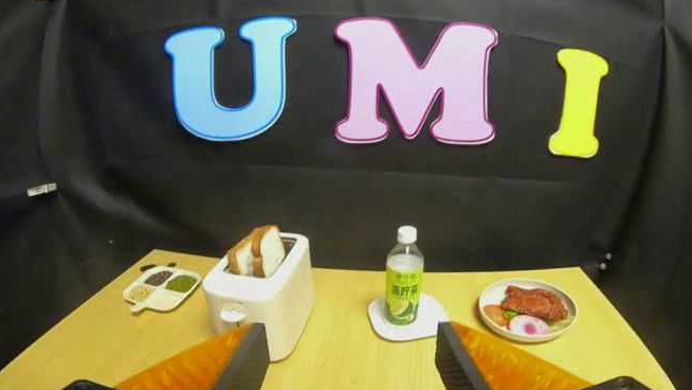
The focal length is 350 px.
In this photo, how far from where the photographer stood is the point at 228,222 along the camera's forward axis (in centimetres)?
91.1

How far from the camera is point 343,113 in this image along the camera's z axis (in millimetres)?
789

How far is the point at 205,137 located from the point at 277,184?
23.9cm

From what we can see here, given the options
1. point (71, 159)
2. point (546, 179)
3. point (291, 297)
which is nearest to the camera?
point (291, 297)

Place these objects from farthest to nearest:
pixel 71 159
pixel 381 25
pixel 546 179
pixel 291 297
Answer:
pixel 71 159, pixel 546 179, pixel 381 25, pixel 291 297

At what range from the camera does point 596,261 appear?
34.15 inches

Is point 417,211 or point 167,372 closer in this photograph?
point 167,372

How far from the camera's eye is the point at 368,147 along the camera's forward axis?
811 mm

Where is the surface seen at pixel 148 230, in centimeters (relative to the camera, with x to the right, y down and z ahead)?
(-61.9, 12.7, 95.9)

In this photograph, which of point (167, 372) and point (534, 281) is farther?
point (534, 281)

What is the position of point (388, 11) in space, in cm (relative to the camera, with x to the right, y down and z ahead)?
(9.5, -49.0, 69.8)

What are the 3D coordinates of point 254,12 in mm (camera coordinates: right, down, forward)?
(-229, -511, 720)

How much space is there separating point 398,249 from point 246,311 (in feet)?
0.869

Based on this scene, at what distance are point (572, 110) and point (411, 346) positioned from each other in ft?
2.460

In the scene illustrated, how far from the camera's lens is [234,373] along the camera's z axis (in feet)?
0.325

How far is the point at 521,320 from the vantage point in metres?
0.533

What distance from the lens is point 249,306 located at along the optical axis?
458 millimetres

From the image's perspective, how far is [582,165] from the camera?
2.549 feet

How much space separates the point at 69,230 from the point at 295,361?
0.994 metres

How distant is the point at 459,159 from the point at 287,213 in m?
0.459

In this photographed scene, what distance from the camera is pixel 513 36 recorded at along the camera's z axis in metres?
0.689

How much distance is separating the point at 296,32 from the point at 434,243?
69.6 centimetres

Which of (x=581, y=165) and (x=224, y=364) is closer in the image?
(x=224, y=364)
